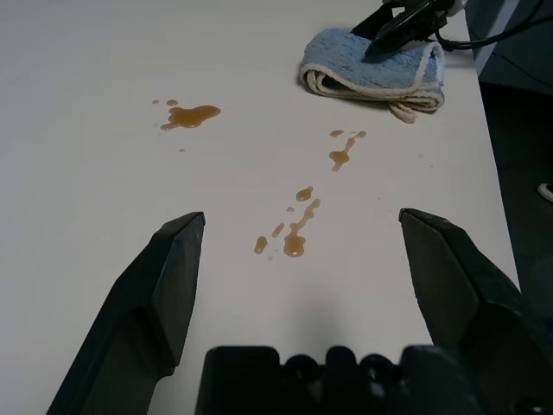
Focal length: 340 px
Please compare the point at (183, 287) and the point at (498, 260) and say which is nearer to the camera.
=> The point at (183, 287)
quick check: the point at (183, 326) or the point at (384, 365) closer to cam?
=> The point at (384, 365)
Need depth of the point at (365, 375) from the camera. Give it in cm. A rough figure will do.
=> 6 centimetres
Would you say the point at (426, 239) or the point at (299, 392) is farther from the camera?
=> The point at (426, 239)
